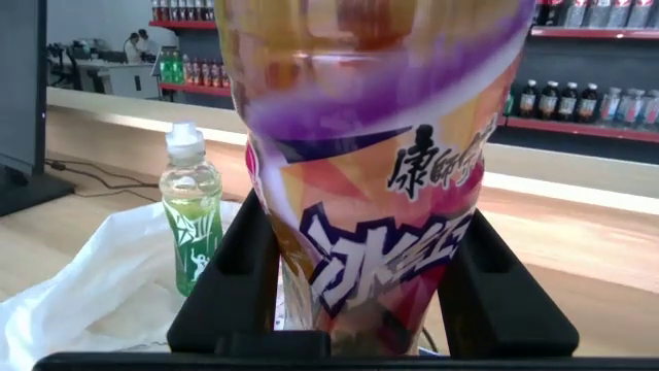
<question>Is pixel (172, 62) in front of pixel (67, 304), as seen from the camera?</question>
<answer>No</answer>
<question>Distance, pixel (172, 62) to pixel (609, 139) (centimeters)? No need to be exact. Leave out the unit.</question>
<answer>249</answer>
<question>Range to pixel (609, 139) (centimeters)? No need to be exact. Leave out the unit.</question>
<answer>168</answer>
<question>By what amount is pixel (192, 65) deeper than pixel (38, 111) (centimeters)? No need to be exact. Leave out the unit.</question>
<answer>159</answer>
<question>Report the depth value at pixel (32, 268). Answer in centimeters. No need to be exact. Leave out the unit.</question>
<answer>44</answer>
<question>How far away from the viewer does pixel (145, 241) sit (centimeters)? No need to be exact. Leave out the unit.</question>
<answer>39</answer>
